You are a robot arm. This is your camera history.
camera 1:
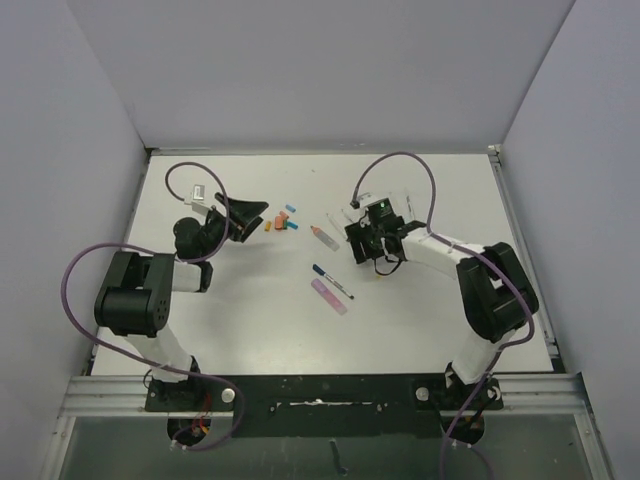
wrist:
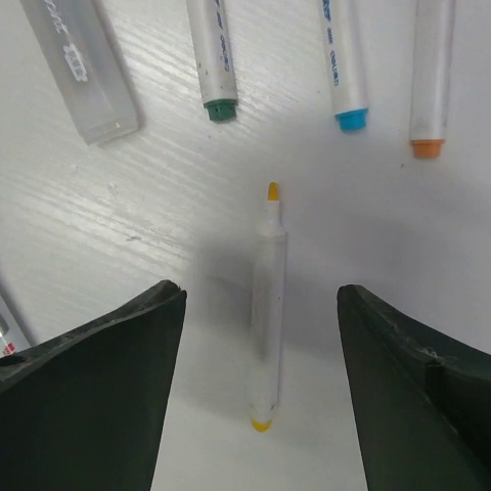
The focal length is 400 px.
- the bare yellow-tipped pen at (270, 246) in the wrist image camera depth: 6.6 inches
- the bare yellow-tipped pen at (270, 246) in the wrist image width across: 0.5 inches
